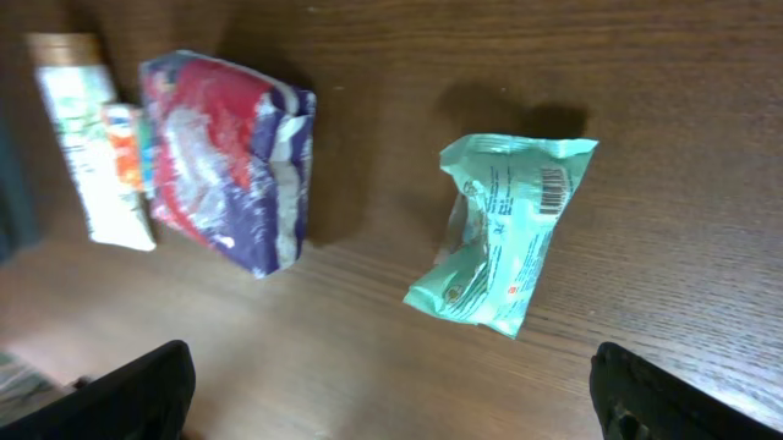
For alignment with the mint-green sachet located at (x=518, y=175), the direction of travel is right.
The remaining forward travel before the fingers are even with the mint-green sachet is 9.8 centimeters.
